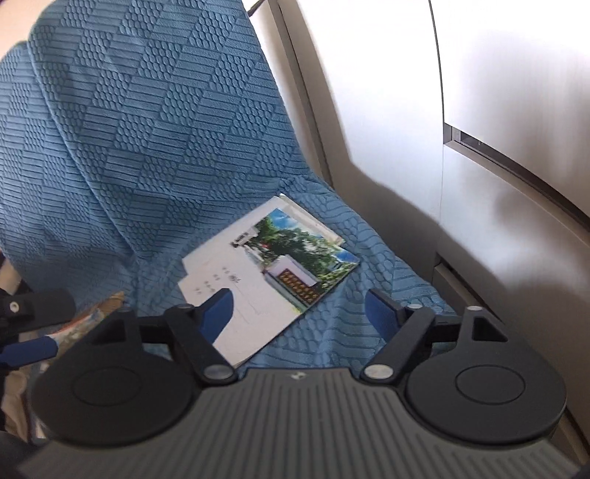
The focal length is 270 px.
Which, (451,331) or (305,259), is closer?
(451,331)

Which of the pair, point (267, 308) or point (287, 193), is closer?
point (267, 308)

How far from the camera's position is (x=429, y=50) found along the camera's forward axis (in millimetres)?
222

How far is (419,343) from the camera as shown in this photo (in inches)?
2.71

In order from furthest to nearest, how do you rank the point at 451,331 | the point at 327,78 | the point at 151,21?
the point at 327,78
the point at 151,21
the point at 451,331

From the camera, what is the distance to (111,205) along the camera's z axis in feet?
1.18

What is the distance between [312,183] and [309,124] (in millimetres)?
187

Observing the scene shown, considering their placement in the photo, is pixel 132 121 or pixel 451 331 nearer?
pixel 451 331

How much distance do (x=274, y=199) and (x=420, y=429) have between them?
0.41 meters

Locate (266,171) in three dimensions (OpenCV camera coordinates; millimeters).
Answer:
(-56, -90, 436)

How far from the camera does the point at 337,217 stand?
36.4cm

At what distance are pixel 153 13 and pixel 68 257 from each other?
0.47 m

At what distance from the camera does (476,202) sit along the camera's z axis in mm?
264

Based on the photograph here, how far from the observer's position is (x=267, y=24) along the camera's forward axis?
0.42 m

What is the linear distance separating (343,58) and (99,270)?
1.890ft

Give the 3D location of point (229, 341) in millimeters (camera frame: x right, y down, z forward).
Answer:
(-73, 116, 257)

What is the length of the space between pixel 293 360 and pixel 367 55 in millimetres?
377

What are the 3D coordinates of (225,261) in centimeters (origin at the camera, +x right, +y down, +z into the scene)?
(-9.9, 4.5, 35.0)

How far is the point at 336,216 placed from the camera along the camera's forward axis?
1.199 ft

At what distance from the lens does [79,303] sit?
0.38 metres

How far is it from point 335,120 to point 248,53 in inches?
8.30

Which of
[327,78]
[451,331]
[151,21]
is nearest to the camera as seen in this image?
[451,331]

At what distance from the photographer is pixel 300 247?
1.089 feet
